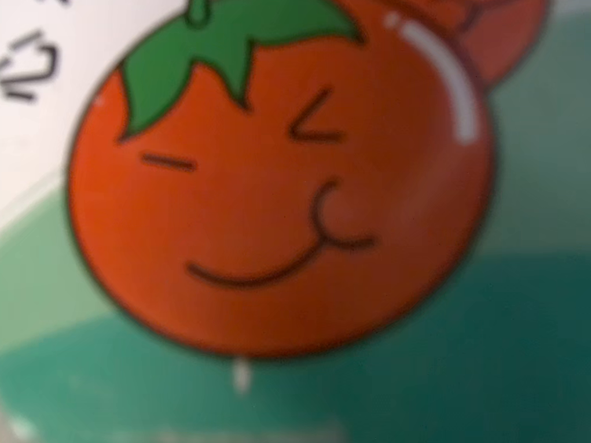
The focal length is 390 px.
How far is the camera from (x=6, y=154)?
0.046m

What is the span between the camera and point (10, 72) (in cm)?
4.8

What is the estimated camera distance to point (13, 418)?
0.038 metres

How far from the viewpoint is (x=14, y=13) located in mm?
50
